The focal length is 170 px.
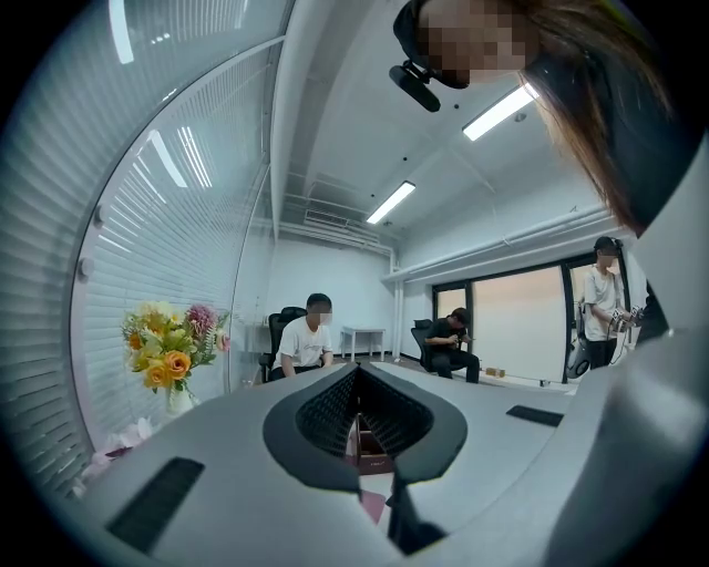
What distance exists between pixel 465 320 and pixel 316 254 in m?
3.11

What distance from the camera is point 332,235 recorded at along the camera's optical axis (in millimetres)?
3503

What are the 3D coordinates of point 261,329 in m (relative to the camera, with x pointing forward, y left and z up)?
(2.783, 1.701, -0.862)

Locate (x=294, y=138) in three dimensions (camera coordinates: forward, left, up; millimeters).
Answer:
(1853, 855, 2039)

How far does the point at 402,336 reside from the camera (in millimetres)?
4030

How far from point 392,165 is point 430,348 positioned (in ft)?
9.22

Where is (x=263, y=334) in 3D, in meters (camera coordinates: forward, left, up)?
(2.811, 1.704, -0.978)

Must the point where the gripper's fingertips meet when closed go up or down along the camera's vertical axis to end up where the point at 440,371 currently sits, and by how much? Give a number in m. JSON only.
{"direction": "down", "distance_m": 1.090}

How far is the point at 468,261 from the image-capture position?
250.8 centimetres

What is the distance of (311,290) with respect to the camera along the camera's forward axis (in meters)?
3.50

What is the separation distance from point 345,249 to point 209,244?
134.68 inches

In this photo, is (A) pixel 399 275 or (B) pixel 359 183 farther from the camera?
(A) pixel 399 275

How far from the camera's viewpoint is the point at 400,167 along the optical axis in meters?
2.32

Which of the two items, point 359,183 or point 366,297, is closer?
point 359,183

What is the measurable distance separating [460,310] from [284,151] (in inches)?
116.02

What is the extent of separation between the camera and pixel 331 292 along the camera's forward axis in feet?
12.06

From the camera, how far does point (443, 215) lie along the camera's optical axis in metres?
3.07

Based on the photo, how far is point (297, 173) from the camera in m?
2.51

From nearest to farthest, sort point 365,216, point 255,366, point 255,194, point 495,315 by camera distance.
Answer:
point 255,194, point 255,366, point 495,315, point 365,216

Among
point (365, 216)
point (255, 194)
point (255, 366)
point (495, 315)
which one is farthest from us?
point (365, 216)

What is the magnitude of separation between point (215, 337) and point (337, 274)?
11.558 ft

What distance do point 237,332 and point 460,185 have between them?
374.8cm

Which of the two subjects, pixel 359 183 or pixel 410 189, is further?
pixel 359 183

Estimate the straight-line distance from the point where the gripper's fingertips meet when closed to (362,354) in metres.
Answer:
3.99

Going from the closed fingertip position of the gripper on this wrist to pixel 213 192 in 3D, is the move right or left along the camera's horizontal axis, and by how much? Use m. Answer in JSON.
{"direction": "left", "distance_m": 0.623}

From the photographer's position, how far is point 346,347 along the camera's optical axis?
3.60 metres

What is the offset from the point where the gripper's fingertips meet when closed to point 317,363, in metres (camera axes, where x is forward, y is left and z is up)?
(1.256, 0.335, -0.662)
